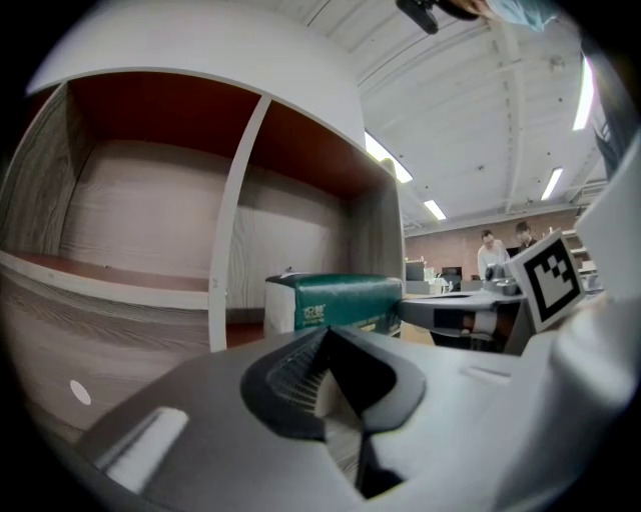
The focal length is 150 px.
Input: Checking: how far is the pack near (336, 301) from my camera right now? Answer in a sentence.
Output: That's 4.7 inches.
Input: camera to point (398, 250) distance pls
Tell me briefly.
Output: Somewhere near 9.6 inches.
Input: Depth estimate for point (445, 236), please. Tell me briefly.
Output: Estimated at 144.1 inches.
